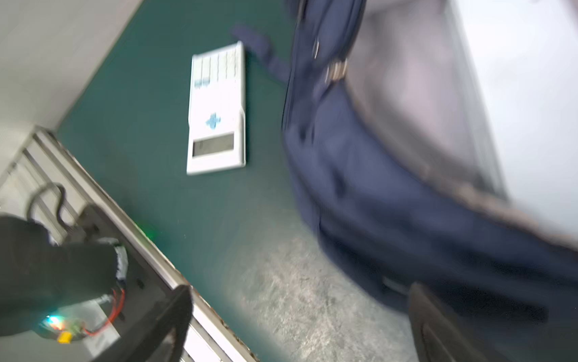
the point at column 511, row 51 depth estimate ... 16.3 centimeters.
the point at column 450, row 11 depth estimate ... 20.0 centimeters.
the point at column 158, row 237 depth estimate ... 30.1 centimeters.
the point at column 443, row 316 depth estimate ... 7.5 centimeters.
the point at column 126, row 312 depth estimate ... 28.0 centimeters.
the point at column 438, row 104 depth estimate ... 20.8 centimeters.
